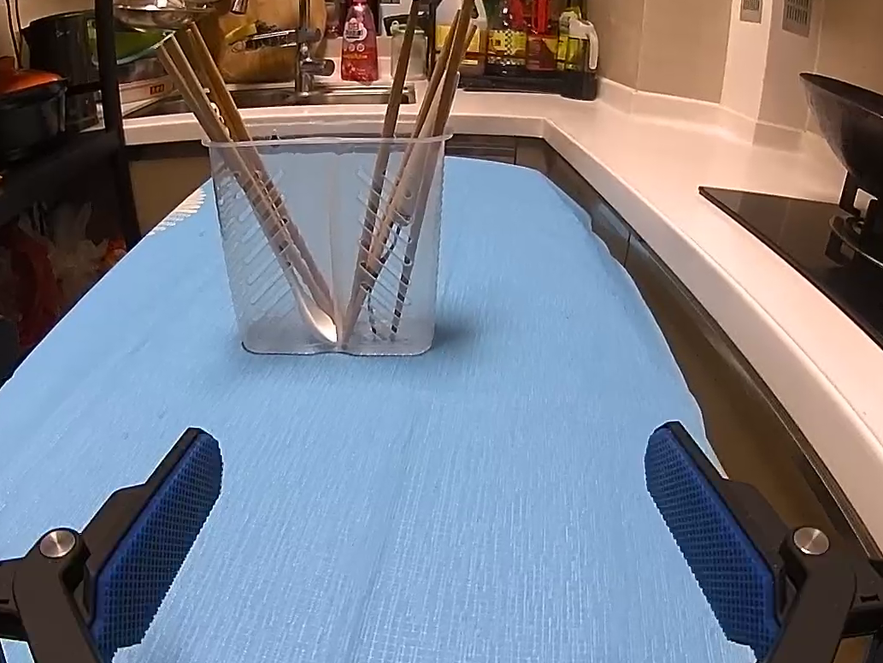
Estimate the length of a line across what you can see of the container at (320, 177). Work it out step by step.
True size ≈ 14.6 cm
Edge pixels: (223, 248), (439, 245)
Size in pixels = √((439 − 223)² + (248 − 245)²) = 216 px
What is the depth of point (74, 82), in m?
0.84
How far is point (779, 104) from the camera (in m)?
0.85
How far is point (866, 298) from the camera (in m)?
0.33
